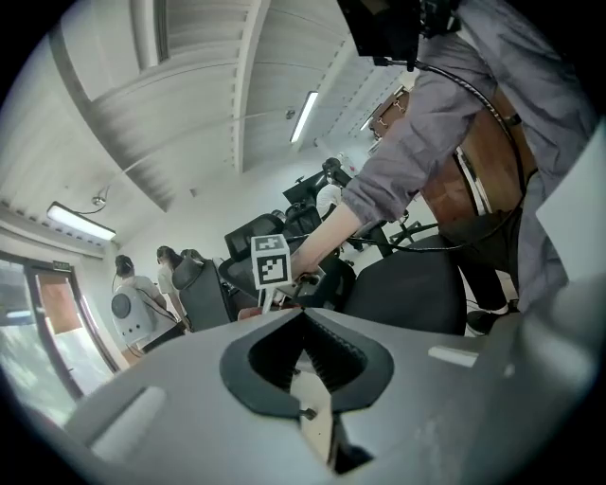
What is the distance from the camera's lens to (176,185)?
2.172 m

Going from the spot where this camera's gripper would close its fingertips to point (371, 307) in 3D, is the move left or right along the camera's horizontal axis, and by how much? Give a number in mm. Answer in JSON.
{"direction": "right", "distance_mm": 227}

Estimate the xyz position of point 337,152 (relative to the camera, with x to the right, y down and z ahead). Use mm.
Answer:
(1157, -2859, 4170)

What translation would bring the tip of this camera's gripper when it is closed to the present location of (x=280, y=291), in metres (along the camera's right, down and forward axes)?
(-0.049, 0.046, 0.153)

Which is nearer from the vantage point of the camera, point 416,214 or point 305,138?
point 416,214

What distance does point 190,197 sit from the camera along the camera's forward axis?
8.072 ft

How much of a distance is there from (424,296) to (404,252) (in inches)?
9.51

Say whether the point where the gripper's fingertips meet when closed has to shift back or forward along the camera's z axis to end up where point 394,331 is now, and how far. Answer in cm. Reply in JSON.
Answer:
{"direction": "back", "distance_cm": 4.8}

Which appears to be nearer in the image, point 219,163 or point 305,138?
point 219,163

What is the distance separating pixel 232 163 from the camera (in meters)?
2.837

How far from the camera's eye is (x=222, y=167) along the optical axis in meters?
2.707

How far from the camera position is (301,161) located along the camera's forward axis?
3.671 meters

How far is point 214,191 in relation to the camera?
2669 millimetres

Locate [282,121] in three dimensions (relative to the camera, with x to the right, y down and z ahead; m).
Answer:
(-0.410, -2.498, 2.510)

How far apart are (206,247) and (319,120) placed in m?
4.083

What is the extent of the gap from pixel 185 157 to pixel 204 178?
79.0cm

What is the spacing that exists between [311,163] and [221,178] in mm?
2404

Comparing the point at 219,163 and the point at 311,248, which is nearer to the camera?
the point at 311,248

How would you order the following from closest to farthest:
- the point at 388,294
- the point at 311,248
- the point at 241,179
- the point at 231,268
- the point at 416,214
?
the point at 311,248 < the point at 388,294 < the point at 231,268 < the point at 416,214 < the point at 241,179

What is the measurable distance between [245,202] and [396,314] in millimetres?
3055

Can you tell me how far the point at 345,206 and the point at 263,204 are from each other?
9.555ft

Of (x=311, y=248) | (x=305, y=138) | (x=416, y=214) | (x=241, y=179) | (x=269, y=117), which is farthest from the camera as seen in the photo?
(x=305, y=138)

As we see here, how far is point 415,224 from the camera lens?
1444 mm

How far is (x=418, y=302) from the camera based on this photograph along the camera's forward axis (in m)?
0.295

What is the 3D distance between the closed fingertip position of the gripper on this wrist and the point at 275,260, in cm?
14.0

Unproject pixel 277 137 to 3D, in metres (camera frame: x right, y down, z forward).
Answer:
(-0.564, -2.385, 2.912)

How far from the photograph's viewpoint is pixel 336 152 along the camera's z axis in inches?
162.53
